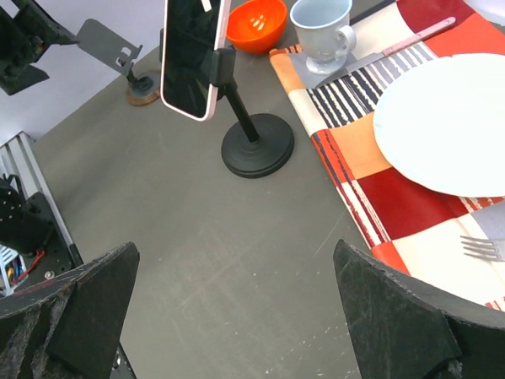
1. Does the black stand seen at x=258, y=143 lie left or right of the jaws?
right
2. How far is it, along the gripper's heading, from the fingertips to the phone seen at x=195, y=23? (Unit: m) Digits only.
0.256
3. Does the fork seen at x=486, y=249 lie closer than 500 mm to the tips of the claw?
yes
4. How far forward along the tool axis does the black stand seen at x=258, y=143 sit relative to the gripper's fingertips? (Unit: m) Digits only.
0.301
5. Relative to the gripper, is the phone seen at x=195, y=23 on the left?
yes
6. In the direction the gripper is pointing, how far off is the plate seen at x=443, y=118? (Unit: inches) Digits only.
10.8
